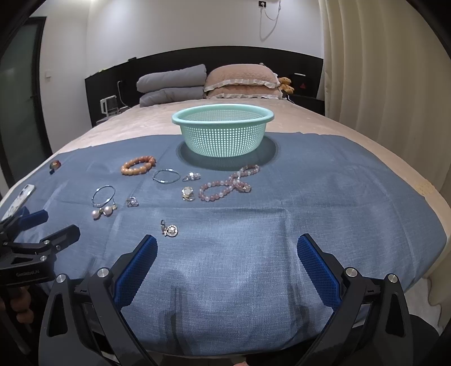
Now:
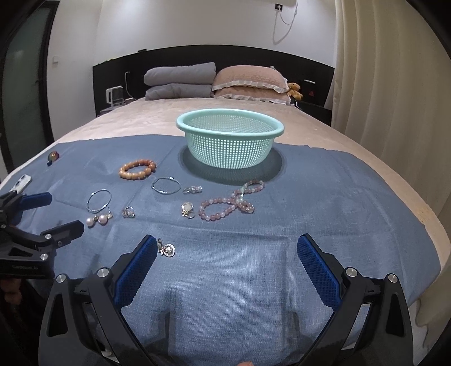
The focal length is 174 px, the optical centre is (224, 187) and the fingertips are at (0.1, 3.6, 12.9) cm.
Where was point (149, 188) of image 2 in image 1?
[150, 179]
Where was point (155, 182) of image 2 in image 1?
[156, 174]
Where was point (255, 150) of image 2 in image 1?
[248, 136]
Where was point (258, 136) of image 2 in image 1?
[249, 122]
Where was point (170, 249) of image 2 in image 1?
[173, 229]
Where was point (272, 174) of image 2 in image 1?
[267, 159]
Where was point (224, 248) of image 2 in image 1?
[225, 223]
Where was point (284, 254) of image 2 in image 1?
[283, 224]
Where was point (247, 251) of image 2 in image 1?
[247, 224]
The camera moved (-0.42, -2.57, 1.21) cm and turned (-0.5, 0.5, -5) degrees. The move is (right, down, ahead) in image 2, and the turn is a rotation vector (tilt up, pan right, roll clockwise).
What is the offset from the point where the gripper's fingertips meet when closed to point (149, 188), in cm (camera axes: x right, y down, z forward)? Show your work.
Same point in image 1: (150, 179)
Lens distortion: too large to triangulate
Depth by eye ≈ 24.8 cm
Right of the camera ≈ -11.5 cm
Down from the camera ≈ 0.1 cm
Offset = (right, down, depth) - fingertips = (-11.5, 0.1, 24.8) - (0.1, 3.6, 12.9) = (-11.6, -3.5, 11.9) cm
Between the fingers? no
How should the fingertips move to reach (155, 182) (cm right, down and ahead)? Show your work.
Same point in image 1: (156, 174)
Lens distortion: small
Without the rotation = (156, 174) rotated by (0.5, -0.5, 5) degrees = (156, 166)
Shift in y = 166 - 182 = -16 px
Pixels from centre = 166 - 187 = -21 px
Depth = (focal length * move down - pixels from centre * move ahead) / shift = (174 * (-2.57) - (-21) * 1.21) / (-16) = (-447.18 - (-25.41)) / (-16) = -421.77 / (-16) = 26.4 cm
Right of the camera ≈ -11.1 cm
Down from the camera ≈ -0.8 cm
Offset = (right, down, depth) - fingertips = (-11.1, -0.8, 26.4) - (0.1, 3.6, 12.9) = (-11.2, -4.4, 13.5) cm
Between the fingers? no
